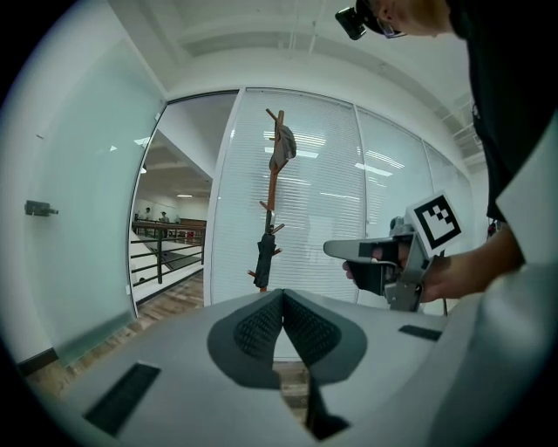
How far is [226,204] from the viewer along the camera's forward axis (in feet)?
2.726

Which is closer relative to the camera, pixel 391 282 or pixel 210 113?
pixel 391 282

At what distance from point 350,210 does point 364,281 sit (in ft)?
2.645

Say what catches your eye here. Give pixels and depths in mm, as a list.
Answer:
- umbrella (263, 260): 513 mm

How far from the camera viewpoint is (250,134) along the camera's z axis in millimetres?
873

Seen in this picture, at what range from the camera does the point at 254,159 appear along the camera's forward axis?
2.827 feet

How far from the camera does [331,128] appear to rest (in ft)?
3.000

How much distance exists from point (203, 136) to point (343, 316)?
314.1 centimetres

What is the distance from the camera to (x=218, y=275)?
0.800 metres

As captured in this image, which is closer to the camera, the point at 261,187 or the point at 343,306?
the point at 343,306

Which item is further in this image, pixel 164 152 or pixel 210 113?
pixel 164 152

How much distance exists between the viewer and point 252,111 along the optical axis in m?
0.890

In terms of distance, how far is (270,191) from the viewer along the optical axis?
0.587 metres

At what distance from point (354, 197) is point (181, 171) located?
3.931 m

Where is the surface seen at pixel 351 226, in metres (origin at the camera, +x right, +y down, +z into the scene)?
(0.511, 0.023, 0.864)

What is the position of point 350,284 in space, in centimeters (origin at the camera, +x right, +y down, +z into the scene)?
(51.8, 44.4, 83.9)

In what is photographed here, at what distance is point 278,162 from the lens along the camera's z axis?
566 mm

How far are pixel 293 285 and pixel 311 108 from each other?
56.38 inches
